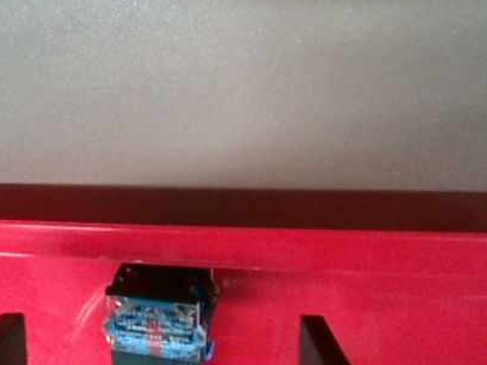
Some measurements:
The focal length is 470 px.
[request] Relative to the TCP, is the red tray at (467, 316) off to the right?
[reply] yes
